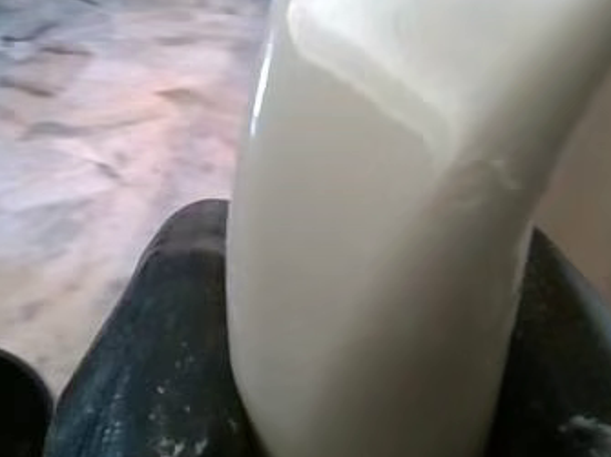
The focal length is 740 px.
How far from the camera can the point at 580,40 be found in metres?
0.081

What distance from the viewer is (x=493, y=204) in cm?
8.7

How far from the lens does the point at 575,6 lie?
0.260ft

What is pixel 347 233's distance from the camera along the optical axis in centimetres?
9.1

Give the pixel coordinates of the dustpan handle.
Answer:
(414,250)

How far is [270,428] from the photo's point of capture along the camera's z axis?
72 millimetres

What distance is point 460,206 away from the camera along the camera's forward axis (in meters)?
0.086

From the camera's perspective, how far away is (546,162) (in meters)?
0.088

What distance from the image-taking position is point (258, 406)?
7.3 cm
